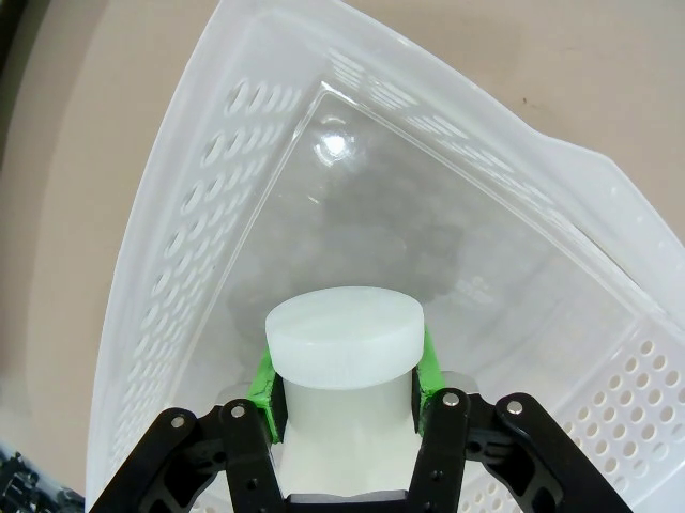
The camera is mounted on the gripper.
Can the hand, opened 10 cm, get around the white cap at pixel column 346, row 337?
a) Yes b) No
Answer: a
